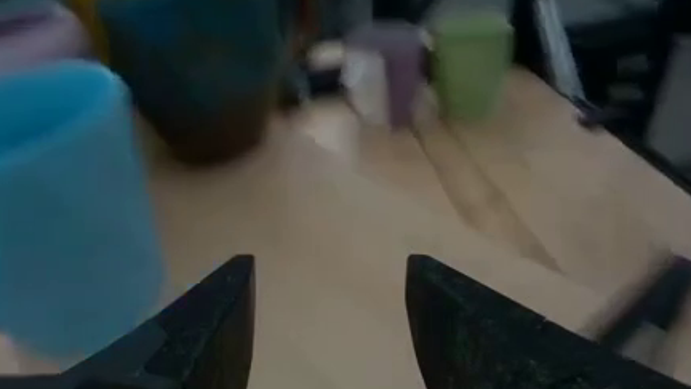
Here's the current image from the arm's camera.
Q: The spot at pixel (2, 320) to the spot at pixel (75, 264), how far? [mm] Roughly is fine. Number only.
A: 40
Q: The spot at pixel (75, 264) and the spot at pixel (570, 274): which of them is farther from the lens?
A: spot at pixel (570, 274)
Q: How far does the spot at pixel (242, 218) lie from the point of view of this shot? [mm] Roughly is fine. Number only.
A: 248
